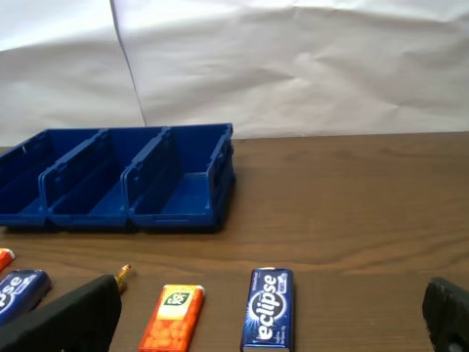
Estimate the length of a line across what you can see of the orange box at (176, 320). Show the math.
Physical span ≈ 3.8 cm
Edges: (153, 313), (194, 326)
Span in pixels = √((194 − 153)² + (326 − 313)²) = 43 px
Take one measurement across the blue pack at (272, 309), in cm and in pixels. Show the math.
Physical span ≈ 3.7 cm
Edges: (246, 309), (292, 309)
Span in pixels = 292 − 246 = 46 px
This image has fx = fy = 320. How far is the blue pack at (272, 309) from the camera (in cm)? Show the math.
Distance = focal length × physical span / span in pixels = 320 × 3.7 / 46 = 25.7 cm
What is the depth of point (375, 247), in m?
0.35
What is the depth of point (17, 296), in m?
0.29
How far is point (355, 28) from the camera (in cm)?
50.3
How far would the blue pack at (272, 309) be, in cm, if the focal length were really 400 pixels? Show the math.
Distance = focal length × physical span / span in pixels = 400 × 3.7 / 46 = 32.2 cm
